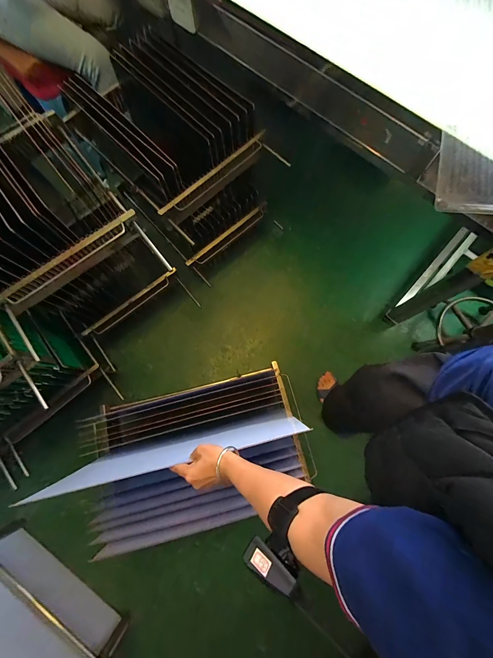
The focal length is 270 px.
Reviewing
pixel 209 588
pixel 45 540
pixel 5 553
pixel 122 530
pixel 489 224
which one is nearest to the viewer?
pixel 489 224

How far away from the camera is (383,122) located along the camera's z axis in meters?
0.61

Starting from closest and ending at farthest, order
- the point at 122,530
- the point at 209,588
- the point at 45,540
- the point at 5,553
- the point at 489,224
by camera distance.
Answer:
the point at 489,224, the point at 122,530, the point at 5,553, the point at 45,540, the point at 209,588

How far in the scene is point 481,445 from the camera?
18.3 centimetres

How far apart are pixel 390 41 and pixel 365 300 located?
0.92 metres

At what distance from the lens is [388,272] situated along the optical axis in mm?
1259

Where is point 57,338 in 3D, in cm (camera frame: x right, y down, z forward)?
(-66.0, 3.3, 95.2)

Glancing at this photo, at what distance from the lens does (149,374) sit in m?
1.33

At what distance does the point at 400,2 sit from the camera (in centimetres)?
74.7

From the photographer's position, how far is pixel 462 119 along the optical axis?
3.144 ft

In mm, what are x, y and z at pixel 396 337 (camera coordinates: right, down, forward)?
(694, 40, 1264)

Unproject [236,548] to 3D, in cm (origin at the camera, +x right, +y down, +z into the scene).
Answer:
(-5.0, 107.7, 133.9)

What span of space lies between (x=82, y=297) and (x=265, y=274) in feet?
2.58

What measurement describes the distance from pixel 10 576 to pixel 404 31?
2116mm

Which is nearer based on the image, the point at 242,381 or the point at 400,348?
the point at 242,381

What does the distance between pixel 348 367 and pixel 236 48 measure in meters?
1.22

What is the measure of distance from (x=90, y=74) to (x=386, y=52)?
1116 mm

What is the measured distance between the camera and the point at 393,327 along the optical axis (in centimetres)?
124.3

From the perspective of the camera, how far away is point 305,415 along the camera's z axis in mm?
1174

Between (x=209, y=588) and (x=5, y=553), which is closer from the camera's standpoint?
(x=5, y=553)

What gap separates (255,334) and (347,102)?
90.6cm

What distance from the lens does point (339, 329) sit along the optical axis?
1.36 meters

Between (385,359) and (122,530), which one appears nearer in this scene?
(122,530)
